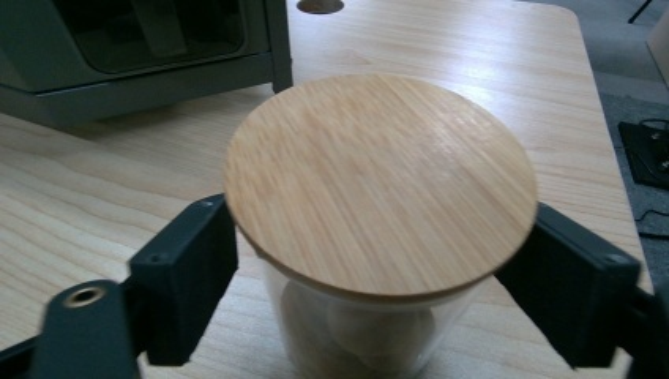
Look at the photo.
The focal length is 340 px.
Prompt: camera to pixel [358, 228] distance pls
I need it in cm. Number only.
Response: 6

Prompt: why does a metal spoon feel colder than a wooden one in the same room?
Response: metal conducts heat away from your hand faster than wood does.

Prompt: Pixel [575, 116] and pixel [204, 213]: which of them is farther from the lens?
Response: pixel [575, 116]

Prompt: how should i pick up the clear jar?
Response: grip its sides gently and keep it upright

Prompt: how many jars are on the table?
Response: just one

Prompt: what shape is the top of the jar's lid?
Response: round, like a flat disc

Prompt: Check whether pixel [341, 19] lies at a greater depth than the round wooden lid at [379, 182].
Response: yes

